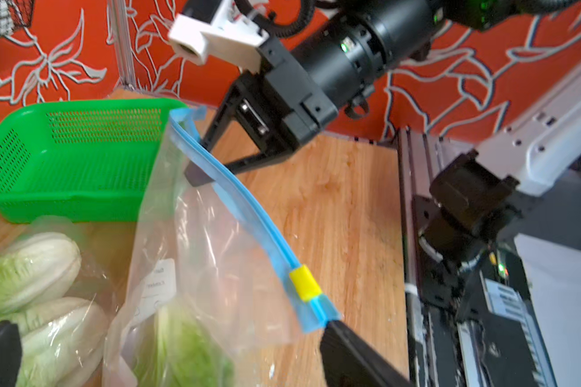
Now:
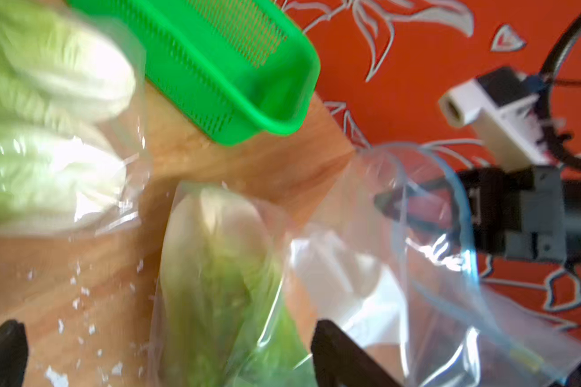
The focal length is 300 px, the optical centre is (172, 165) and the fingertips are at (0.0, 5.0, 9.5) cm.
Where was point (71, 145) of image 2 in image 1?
[49, 329]
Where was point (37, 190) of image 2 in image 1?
[47, 371]
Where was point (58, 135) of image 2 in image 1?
[40, 328]
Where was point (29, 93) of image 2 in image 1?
[10, 318]
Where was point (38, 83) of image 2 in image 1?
[13, 306]
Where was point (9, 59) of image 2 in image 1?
out of view
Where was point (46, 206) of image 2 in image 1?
[60, 375]
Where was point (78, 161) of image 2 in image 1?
[59, 333]
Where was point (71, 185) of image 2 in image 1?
[66, 350]
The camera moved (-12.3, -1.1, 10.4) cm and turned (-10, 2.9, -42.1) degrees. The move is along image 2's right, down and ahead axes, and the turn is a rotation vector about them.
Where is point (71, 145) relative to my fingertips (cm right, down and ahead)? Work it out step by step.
Same point in image 1: (49, 329)
Lens distortion: small, but non-square pixels can throw off triangulation
Depth by eye: about 21.0 cm
Right of the camera = (x - centre x) * depth / focal length = (71 - 172) * 21.0 / 300 = -7.1 cm
Down from the camera = (y - centre y) * depth / focal length = (145 - 165) * 21.0 / 300 = -1.4 cm
Offset = (right, down, depth) - fingertips = (-7.1, -1.4, 21.0) - (0.0, 5.0, 9.5) = (-7.1, -6.4, 11.5) cm
Would the fingertips close on that exact spot? no
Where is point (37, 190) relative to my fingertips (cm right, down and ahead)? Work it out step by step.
Same point in image 1: (47, 371)
Lens distortion: small, but non-square pixels can throw off triangulation
Depth by eye: about 19.7 cm
Right of the camera = (x - centre x) * depth / focal length = (37 - 172) * 19.7 / 300 = -8.9 cm
Down from the camera = (y - centre y) * depth / focal length = (190 - 165) * 19.7 / 300 = 1.6 cm
Offset = (right, down, depth) - fingertips = (-8.9, 1.6, 19.7) - (0.0, 5.0, 9.5) = (-8.9, -3.4, 10.2) cm
Would the fingertips close on that exact spot? no
